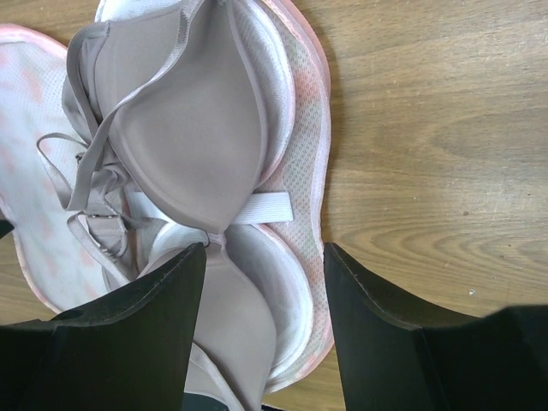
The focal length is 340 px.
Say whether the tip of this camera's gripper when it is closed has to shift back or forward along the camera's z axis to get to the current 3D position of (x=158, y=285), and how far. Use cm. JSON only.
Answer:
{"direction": "back", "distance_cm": 5.3}

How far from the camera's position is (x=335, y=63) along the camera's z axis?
203 mm

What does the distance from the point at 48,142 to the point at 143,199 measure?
11.9 cm

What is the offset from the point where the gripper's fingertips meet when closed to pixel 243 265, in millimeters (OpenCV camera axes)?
(-18, 24, 103)

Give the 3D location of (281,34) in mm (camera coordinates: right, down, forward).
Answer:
(3, -100, 193)

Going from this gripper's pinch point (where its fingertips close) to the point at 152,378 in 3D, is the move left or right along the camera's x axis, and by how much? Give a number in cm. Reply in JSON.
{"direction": "left", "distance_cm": 2.6}

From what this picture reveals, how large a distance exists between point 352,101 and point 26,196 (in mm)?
339

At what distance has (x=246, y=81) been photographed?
19.6cm

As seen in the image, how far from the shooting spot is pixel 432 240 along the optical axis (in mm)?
218

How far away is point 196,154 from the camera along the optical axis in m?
0.220

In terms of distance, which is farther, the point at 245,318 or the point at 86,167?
the point at 245,318

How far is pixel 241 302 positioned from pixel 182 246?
69mm

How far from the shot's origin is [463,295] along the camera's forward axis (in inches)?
8.76

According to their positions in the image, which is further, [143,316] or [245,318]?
[245,318]

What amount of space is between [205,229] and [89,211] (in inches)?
3.63

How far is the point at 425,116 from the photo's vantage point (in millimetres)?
195

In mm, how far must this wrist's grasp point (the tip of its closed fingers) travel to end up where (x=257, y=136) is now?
83

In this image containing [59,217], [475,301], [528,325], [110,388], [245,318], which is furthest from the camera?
[59,217]

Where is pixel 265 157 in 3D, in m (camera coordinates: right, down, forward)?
(-0.007, -0.031, 0.212)

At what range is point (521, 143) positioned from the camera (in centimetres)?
18.3

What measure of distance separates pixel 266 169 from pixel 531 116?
0.492 feet

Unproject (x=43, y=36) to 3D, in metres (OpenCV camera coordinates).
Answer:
(-0.183, -0.134, 0.260)

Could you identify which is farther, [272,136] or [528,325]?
[272,136]

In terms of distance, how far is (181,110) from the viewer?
0.689ft

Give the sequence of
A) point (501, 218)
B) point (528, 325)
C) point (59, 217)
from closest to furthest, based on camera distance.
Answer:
point (528, 325), point (501, 218), point (59, 217)

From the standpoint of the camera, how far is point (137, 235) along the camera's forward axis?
0.910ft

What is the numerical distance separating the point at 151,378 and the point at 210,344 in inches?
7.73
